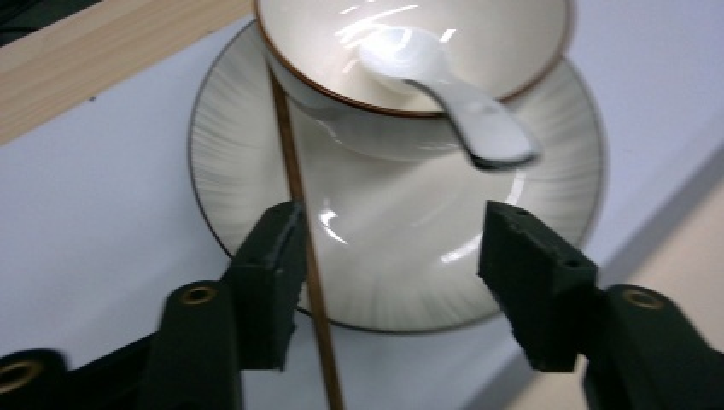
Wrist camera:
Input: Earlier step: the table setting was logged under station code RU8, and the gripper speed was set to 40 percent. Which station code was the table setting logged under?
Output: RU8
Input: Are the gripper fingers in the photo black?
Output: Yes, they are black.
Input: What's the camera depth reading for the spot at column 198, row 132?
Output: 16.0 cm
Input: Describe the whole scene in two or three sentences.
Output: A bowl with a brown rim sits on a pale plate, with a white spoon resting in the bowl. A thin brown stick lies across the left part of the plate, on a whitish surface. Two black gripper fingers reach in from the lower left and lower right.
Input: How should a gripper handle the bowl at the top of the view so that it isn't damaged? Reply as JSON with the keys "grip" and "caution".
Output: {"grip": "hold the rim gently but firmly", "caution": "keep it level and avoid knocking it against hard surfaces"}
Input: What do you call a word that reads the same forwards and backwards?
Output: A palindrome
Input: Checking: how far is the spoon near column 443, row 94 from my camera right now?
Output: 11.2 cm
